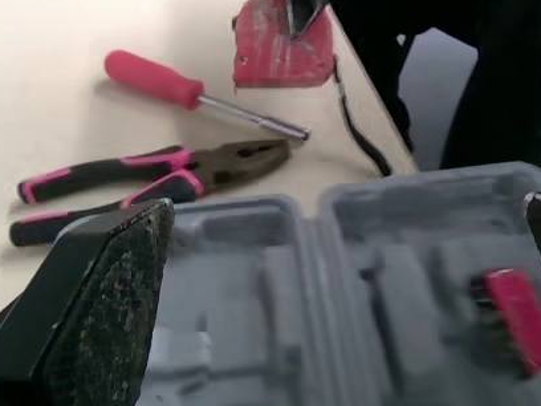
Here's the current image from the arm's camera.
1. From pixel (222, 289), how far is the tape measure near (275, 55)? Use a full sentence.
A straight line from pixel (222, 289) to the tape measure near (275, 55) would be 15.9 centimetres long.
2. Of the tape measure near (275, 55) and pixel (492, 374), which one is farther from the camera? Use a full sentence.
Of pixel (492, 374) and the tape measure near (275, 55), the one sitting further away is the tape measure near (275, 55).
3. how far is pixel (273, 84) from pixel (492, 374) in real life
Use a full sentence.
The real-world distance between pixel (492, 374) and pixel (273, 84) is approximately 21.1 centimetres.
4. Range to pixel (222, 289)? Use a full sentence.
The estimated depth of pixel (222, 289) from the camera is 24.1 centimetres.
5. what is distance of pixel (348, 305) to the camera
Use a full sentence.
The depth of pixel (348, 305) is 22.1 centimetres.
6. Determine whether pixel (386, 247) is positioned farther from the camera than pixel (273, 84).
no
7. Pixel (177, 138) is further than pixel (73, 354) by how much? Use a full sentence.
How much farther pixel (177, 138) is than pixel (73, 354) from the camera: 27.1 centimetres.
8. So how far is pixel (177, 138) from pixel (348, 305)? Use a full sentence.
Measured point to point, pixel (177, 138) and pixel (348, 305) are 16.8 centimetres apart.
